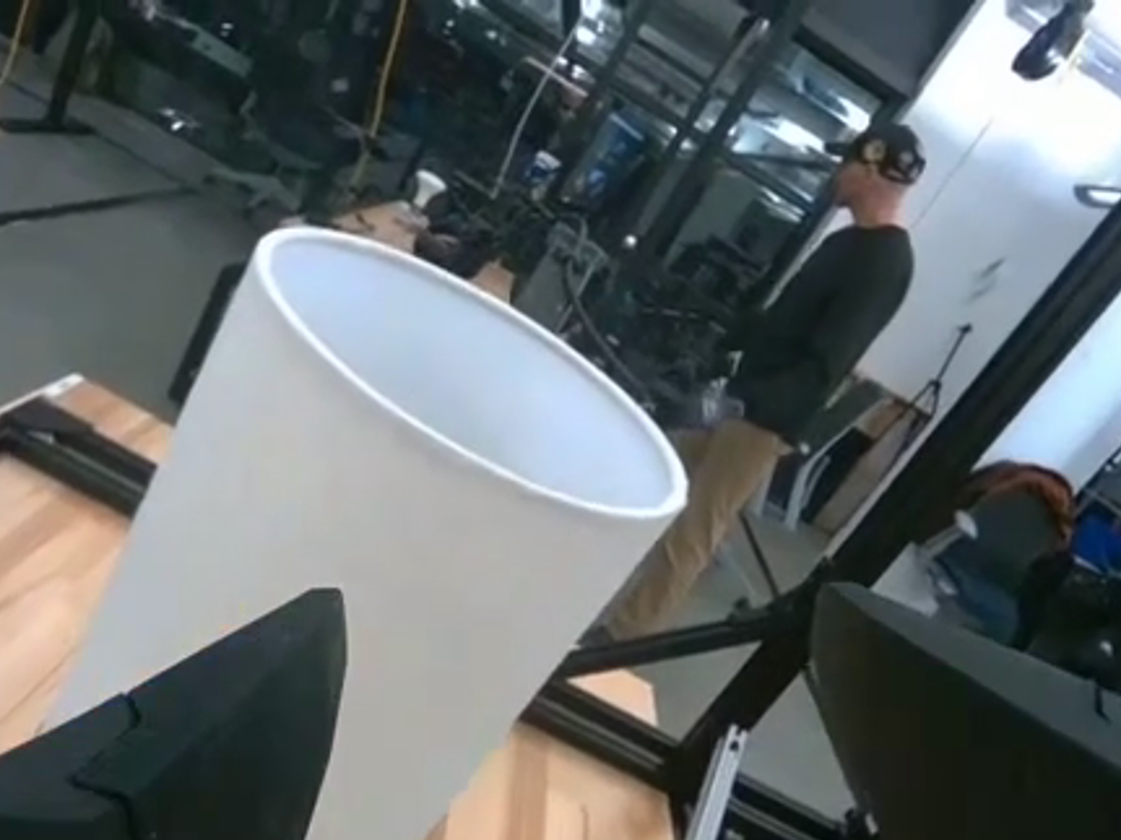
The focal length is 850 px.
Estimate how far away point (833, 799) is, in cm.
278.0
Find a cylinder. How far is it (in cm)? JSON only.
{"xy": [381, 573], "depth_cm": 22.2}
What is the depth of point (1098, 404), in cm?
413.2
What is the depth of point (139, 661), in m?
0.266
